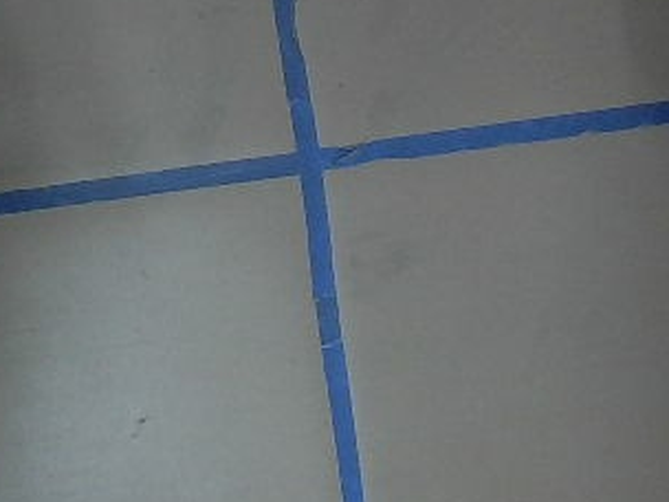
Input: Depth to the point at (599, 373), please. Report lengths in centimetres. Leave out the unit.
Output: 46.5
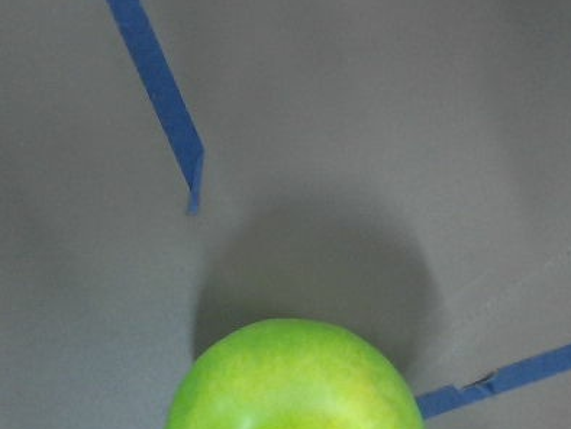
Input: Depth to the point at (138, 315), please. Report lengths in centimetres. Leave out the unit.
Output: 23.4
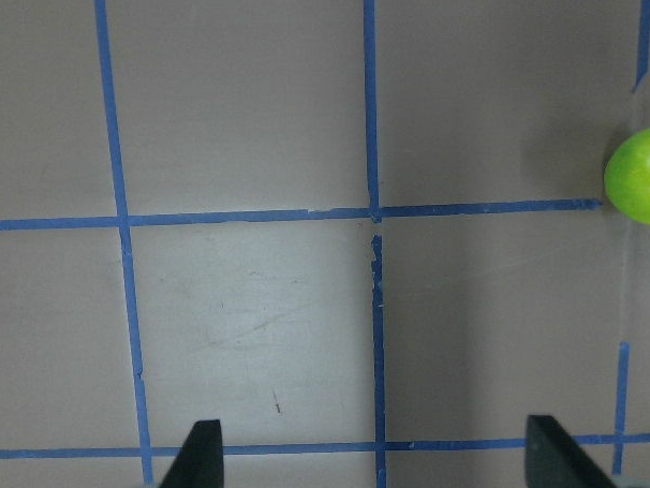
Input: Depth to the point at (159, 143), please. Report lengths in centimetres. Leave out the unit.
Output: 46.9
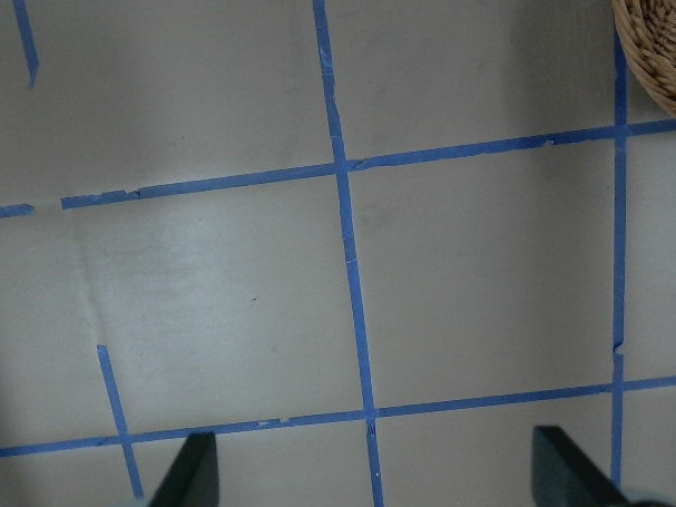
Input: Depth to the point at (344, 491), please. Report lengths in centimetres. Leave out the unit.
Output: 51.9
